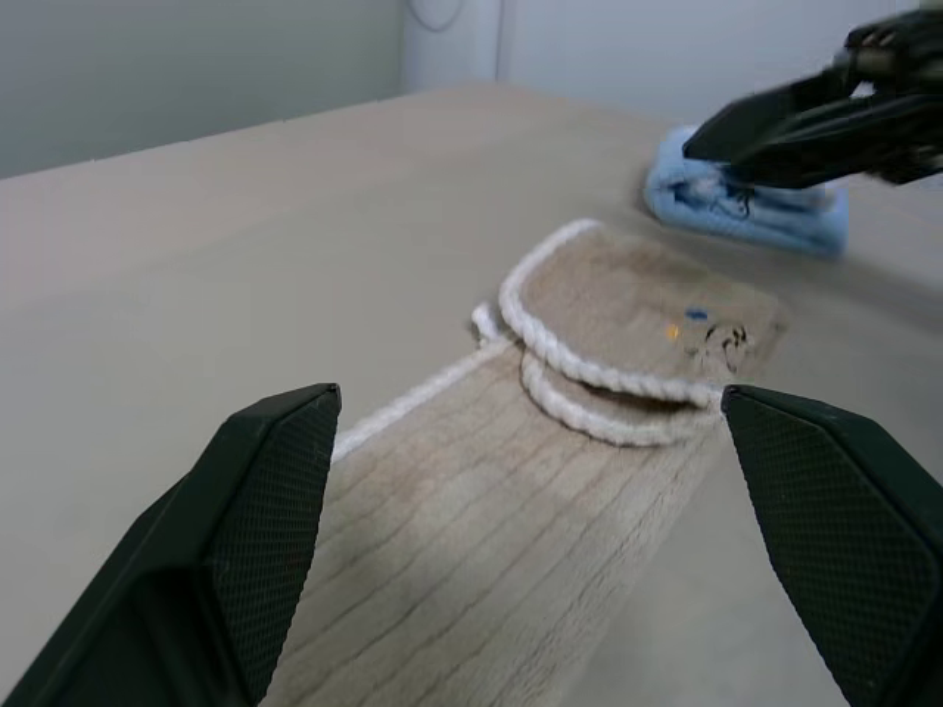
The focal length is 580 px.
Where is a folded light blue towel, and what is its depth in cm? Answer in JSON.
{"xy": [743, 205], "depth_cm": 37.7}
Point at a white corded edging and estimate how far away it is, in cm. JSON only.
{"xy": [572, 363], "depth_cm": 24.4}
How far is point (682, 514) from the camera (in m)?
0.20
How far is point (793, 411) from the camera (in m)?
0.08
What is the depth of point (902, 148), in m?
0.21
